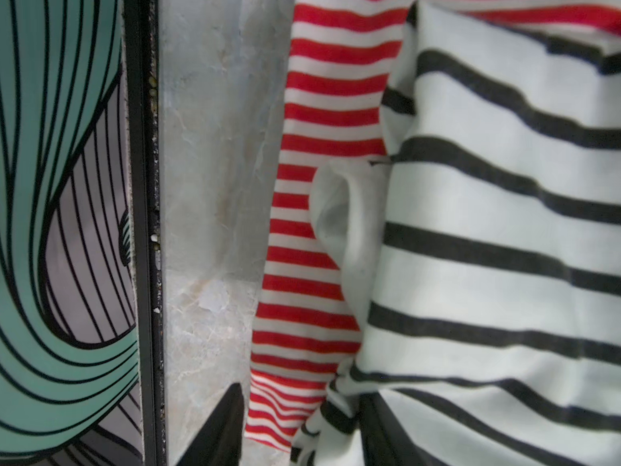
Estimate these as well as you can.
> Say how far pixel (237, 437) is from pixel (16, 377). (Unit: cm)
Roughly 11.6 centimetres.
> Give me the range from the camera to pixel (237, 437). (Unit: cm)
It's roughly 7.8 centimetres from the lens.
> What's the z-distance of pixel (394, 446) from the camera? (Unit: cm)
It's 6.5 centimetres away.
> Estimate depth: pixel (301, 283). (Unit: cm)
Pixel (301, 283) sits about 10.5 centimetres away.
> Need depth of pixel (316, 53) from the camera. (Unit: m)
That's 0.094 metres.
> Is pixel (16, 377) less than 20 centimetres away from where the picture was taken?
Yes
